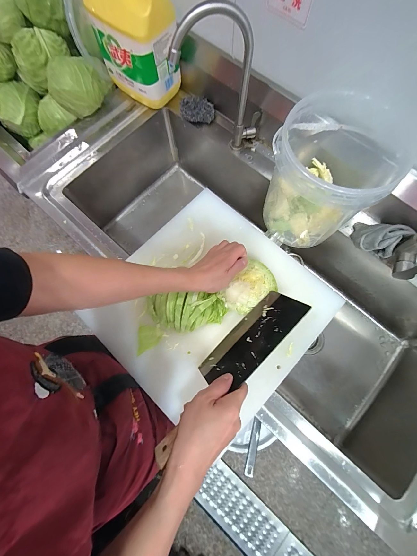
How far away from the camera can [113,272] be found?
1.127 feet

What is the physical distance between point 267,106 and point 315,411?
891 mm

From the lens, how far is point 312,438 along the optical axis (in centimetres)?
47.9

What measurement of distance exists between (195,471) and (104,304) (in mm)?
248

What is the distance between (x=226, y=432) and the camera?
0.287m

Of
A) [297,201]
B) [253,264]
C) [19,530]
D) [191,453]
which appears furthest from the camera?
[297,201]

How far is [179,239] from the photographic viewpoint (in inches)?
22.54

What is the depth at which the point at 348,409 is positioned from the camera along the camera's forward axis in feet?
2.333

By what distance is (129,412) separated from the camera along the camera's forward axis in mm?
377

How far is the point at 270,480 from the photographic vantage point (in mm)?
1144

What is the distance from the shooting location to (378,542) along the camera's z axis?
1.096 meters

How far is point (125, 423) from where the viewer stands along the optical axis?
1.179 ft

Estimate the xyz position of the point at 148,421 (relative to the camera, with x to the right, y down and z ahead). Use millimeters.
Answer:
(-113, 271, 444)

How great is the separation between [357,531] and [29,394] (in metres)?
1.675

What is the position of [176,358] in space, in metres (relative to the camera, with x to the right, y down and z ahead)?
(-0.068, 0.170, 0.499)

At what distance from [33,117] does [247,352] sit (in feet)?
3.149

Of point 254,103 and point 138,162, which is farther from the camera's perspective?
point 138,162

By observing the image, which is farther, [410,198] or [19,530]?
[410,198]

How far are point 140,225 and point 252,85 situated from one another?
0.568m

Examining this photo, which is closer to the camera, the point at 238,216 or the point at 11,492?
the point at 11,492

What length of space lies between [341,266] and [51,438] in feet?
2.501

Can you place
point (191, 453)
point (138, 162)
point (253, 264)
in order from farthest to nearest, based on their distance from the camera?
point (138, 162) → point (253, 264) → point (191, 453)

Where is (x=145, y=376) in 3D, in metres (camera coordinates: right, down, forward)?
(-0.129, 0.201, 0.484)
